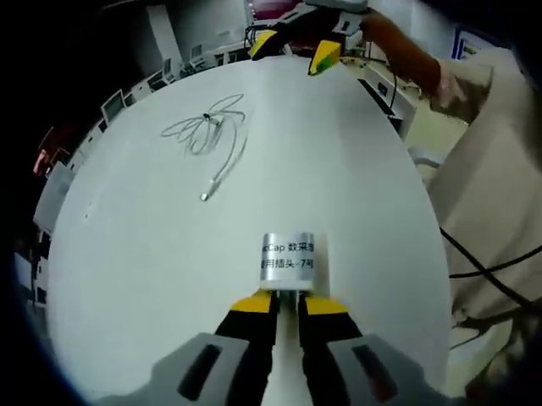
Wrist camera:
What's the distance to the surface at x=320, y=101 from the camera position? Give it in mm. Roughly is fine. 264 mm
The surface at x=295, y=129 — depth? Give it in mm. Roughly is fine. 227 mm
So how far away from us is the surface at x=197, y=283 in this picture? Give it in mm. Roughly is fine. 139 mm
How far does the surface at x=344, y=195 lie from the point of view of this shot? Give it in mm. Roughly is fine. 168 mm
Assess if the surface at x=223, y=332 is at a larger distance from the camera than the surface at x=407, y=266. no
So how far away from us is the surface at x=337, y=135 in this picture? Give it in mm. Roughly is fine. 213 mm
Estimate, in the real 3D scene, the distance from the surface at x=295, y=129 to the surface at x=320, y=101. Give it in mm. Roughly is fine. 98 mm
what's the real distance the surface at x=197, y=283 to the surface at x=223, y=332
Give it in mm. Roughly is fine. 89 mm
